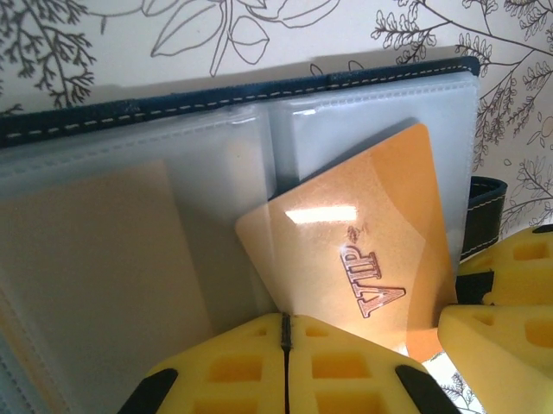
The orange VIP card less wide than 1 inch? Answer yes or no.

No

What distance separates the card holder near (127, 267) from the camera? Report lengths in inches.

2.8

